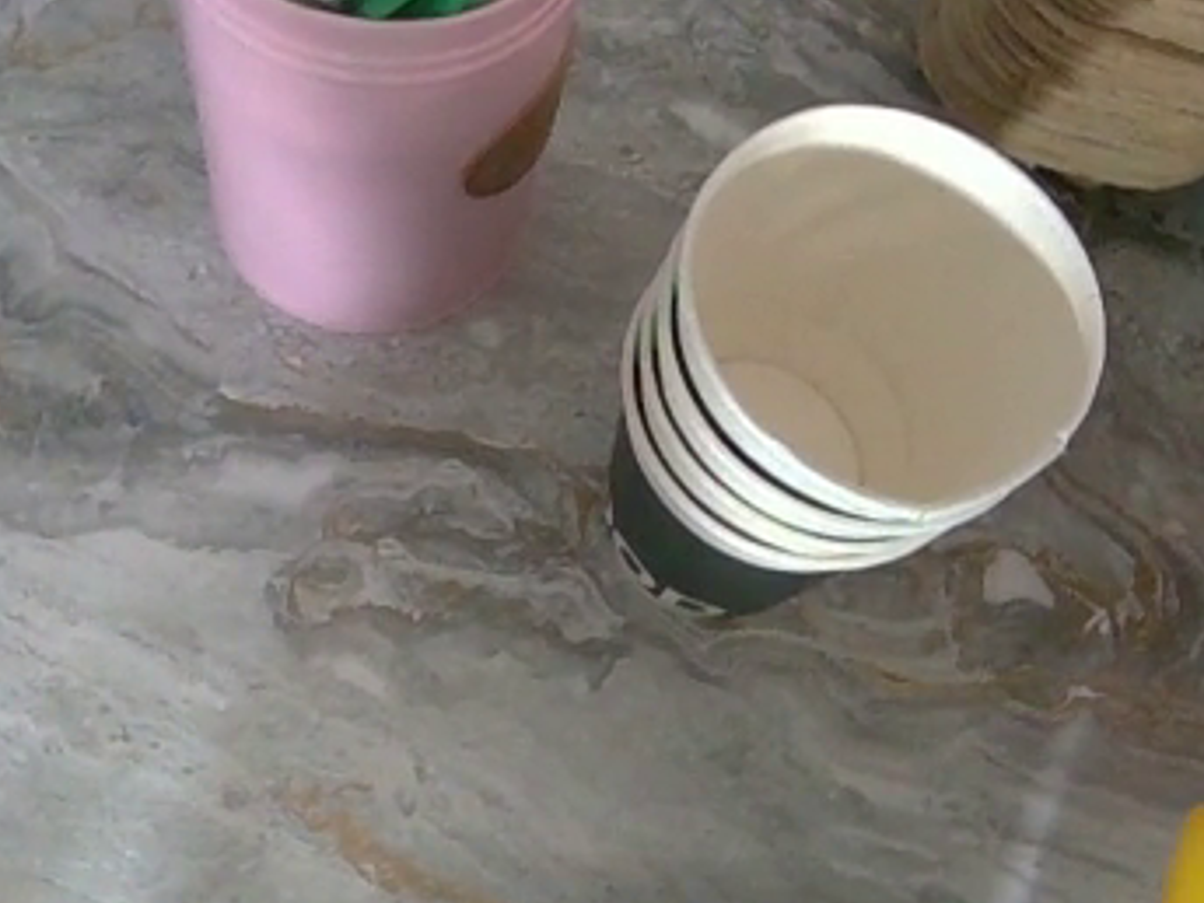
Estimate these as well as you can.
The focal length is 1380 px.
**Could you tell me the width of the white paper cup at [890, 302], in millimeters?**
Roughly 87 millimeters.

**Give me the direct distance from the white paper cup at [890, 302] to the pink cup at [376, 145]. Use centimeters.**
Roughly 13.2 centimeters.

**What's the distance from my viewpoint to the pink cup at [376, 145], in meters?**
Roughly 0.340 meters.

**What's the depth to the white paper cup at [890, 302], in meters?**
Roughly 0.336 meters.

